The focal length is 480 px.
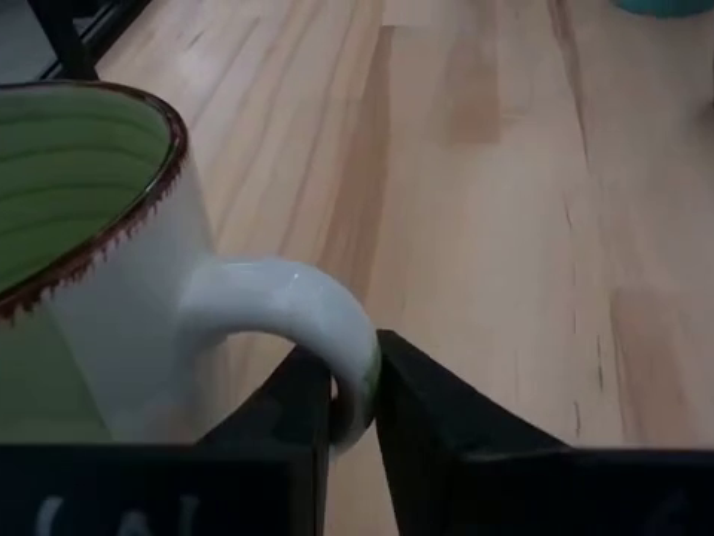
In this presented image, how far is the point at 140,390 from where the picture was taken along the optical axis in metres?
0.069

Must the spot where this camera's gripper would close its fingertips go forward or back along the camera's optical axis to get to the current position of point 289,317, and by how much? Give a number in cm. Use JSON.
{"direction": "back", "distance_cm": 3.2}

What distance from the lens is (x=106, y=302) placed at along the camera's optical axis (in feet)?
0.194

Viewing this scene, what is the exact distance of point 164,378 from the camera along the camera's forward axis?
73 millimetres

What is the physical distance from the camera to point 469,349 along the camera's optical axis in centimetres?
21.9

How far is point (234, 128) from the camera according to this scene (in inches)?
12.95

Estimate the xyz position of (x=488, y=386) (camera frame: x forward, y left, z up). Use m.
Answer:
(0.208, -0.055, -0.050)

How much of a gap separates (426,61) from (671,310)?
9.36 inches

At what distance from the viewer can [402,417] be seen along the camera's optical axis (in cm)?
8.1

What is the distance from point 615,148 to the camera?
11.58 inches

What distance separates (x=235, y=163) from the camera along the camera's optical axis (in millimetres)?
306

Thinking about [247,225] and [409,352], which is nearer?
[409,352]

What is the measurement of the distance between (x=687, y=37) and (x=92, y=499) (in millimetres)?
448

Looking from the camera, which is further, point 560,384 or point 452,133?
point 452,133

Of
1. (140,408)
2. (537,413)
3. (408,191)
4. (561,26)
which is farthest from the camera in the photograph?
(561,26)

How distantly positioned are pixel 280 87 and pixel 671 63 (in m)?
0.268

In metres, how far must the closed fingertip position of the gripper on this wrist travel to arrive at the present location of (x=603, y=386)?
0.142

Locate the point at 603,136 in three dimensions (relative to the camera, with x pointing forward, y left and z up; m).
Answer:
(0.301, -0.146, 0.079)

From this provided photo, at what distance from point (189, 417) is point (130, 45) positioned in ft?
1.436

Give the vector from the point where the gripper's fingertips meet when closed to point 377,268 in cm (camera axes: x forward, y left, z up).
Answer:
(13.9, -1.0, 2.0)

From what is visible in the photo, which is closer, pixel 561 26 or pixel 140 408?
pixel 140 408

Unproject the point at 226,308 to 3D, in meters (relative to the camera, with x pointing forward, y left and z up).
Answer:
(0.076, 0.021, -0.007)

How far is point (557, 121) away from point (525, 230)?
97mm

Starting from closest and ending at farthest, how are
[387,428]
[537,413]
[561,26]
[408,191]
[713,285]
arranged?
[387,428] → [537,413] → [713,285] → [408,191] → [561,26]

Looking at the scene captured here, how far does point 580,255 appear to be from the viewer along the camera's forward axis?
0.248 meters

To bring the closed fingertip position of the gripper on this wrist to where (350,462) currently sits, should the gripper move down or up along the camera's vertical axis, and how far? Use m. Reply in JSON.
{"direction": "down", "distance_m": 0.056}

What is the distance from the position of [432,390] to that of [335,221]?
20.1 centimetres
